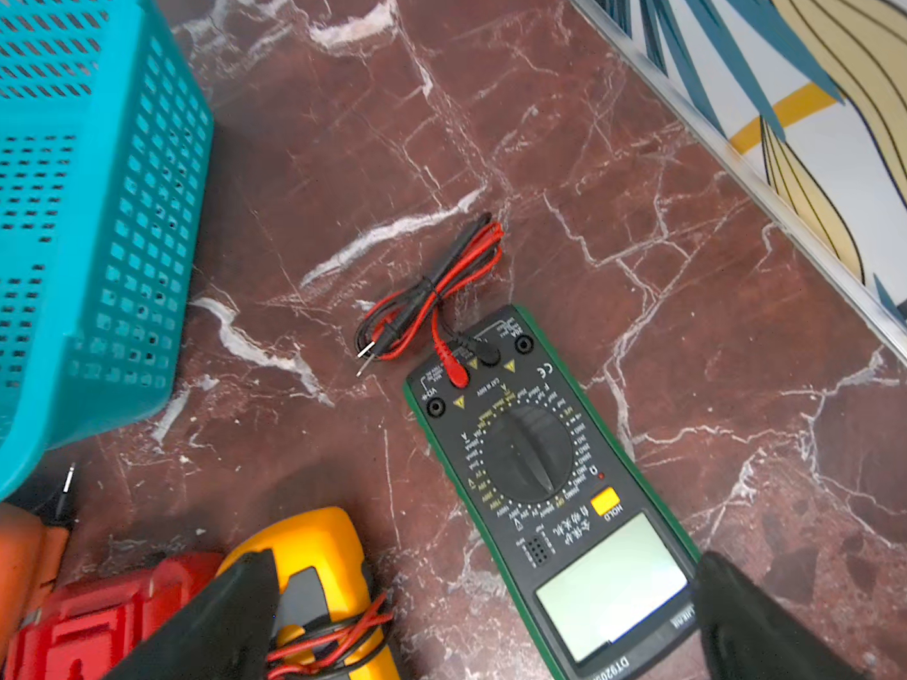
The fingertips would come level with the basket at <41, 115> after a forward move of 270 mm.
The gap between the jaw tips and the green meter at <596, 558> is about 135 mm.
Aligning the claw with the basket at <41, 115> in the gripper frame takes 311 mm left and 77 mm up.
